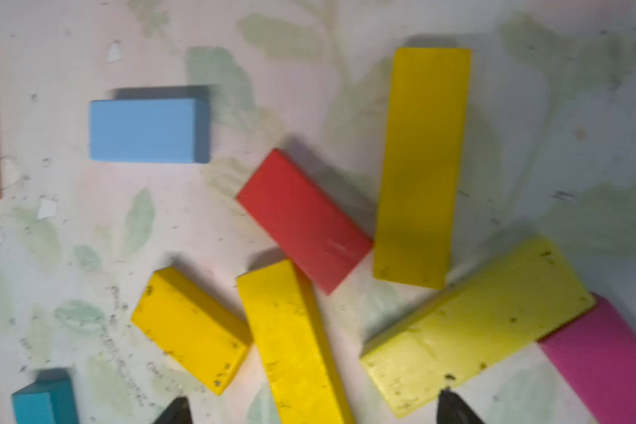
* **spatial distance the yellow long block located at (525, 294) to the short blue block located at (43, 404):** 10.0 in
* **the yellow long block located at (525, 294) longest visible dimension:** 3.5 in
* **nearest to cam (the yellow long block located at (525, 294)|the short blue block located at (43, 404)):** the yellow long block
